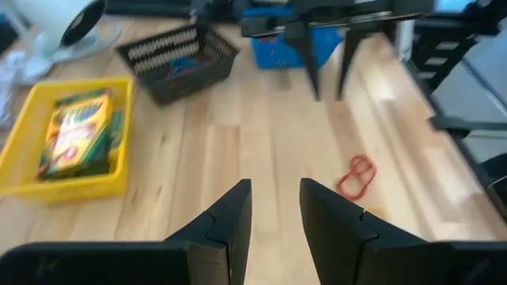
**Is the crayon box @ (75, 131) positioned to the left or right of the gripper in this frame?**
left

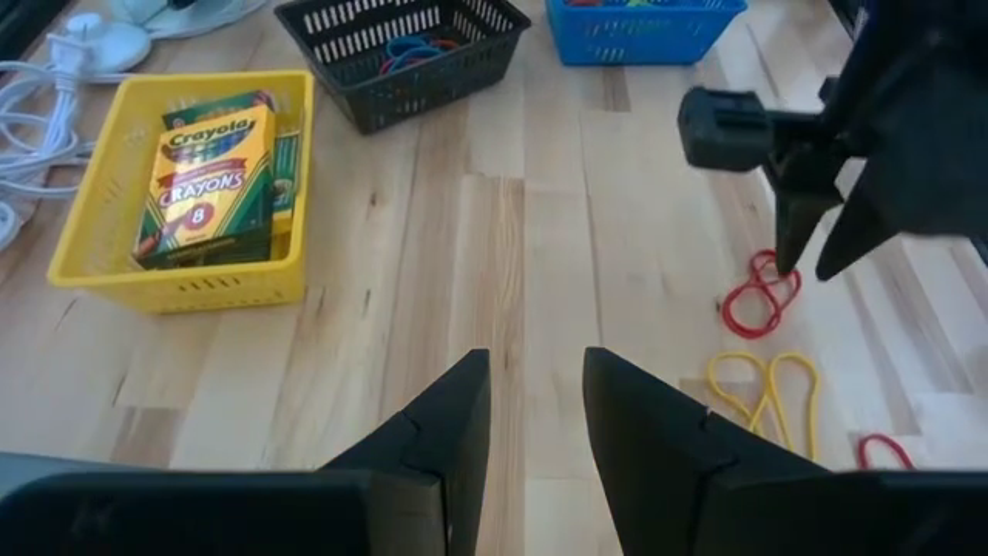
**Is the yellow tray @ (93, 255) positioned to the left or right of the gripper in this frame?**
left

